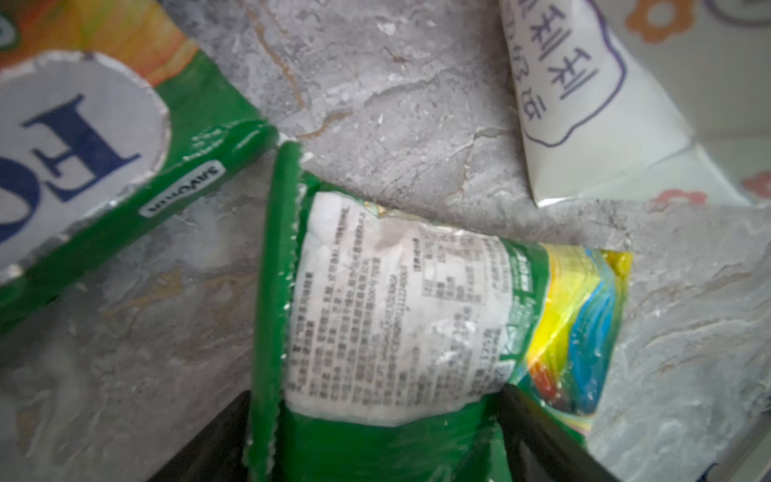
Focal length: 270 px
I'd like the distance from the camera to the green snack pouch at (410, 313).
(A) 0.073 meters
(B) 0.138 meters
A
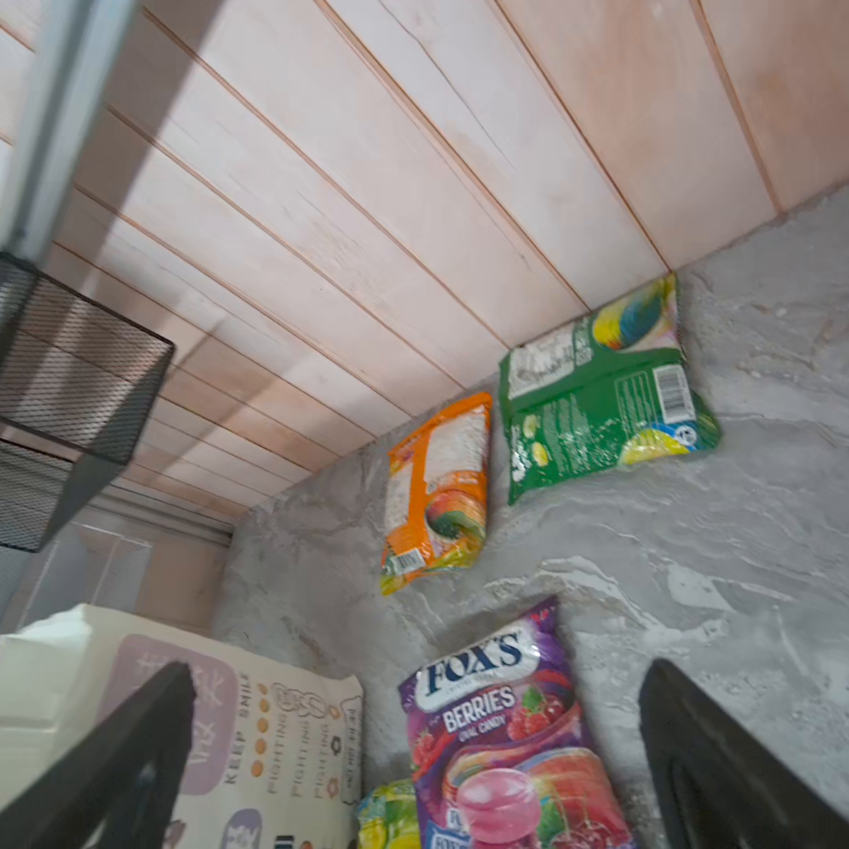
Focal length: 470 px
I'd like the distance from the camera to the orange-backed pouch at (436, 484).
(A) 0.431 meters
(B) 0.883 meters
A
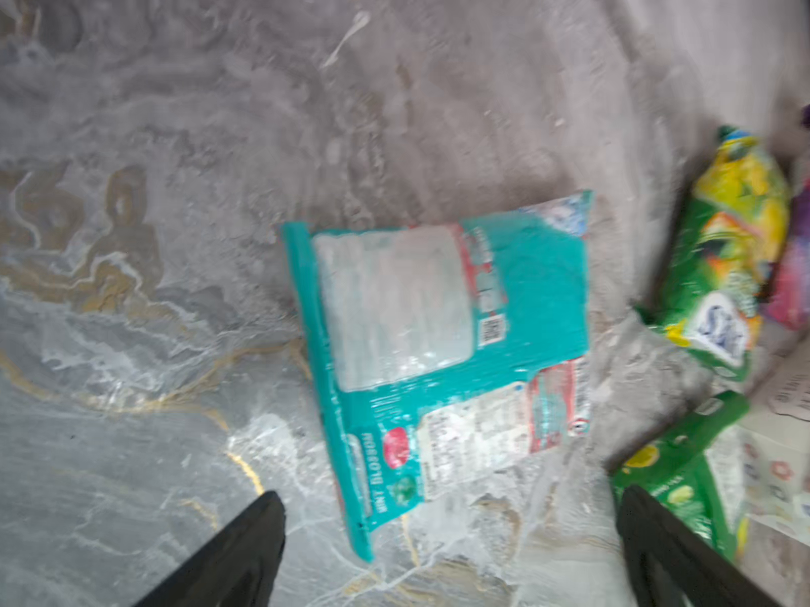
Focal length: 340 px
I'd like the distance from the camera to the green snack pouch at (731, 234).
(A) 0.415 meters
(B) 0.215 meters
B
